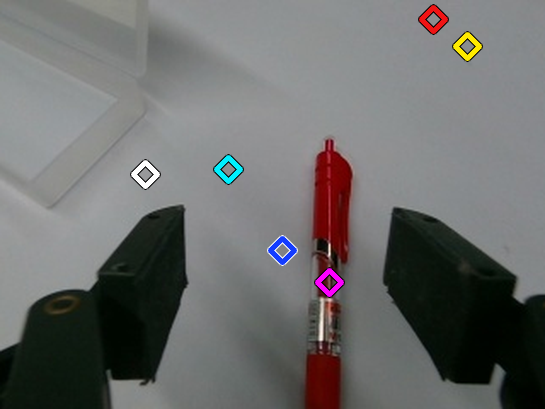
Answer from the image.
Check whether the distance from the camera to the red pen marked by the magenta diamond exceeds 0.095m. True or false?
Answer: true
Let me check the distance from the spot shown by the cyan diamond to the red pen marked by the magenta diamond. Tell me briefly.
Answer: Around 0.069m.
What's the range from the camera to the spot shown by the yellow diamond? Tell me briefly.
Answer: Roughly 0.216m from the viewpoint.
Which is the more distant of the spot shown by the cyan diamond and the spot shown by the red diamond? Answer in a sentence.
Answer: The spot shown by the red diamond is farther.
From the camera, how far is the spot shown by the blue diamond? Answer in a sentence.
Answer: The spot shown by the blue diamond sits about 0.154m away.
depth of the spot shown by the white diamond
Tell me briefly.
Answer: 0.169m.
